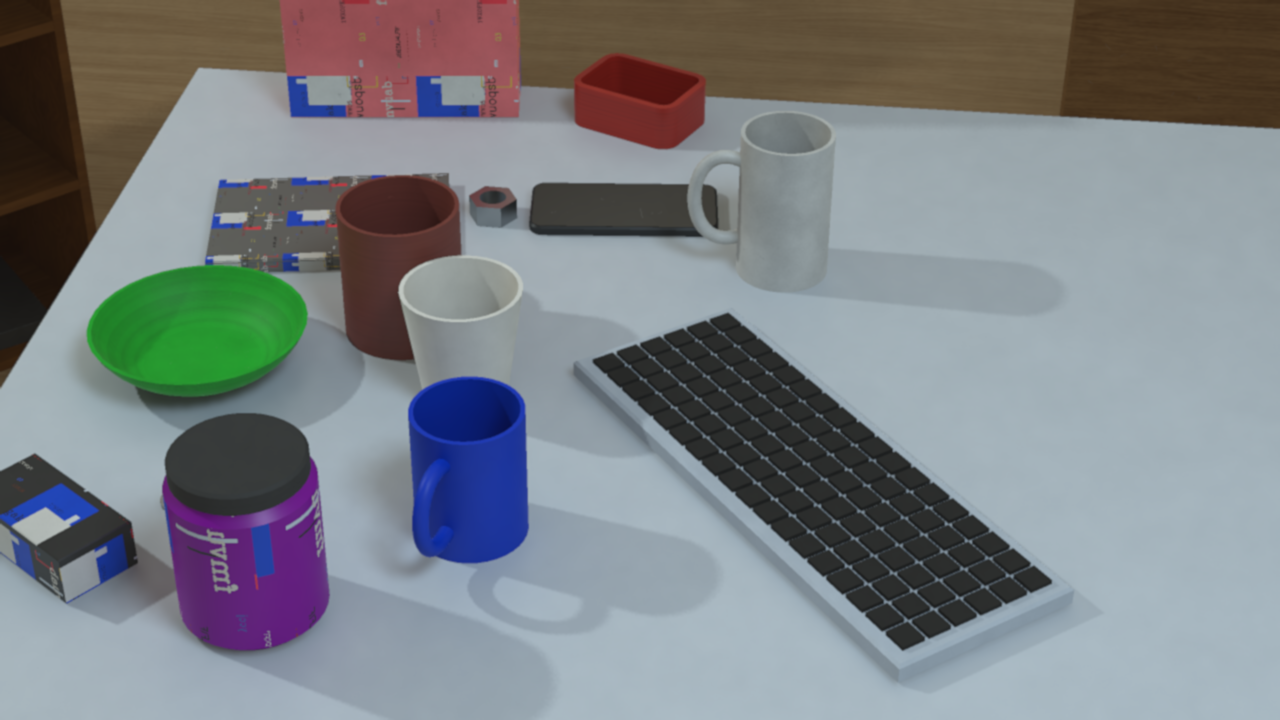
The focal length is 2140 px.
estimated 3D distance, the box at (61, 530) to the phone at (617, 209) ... 1.7 feet
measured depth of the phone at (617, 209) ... 5.3 feet
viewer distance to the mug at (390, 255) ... 4.7 feet
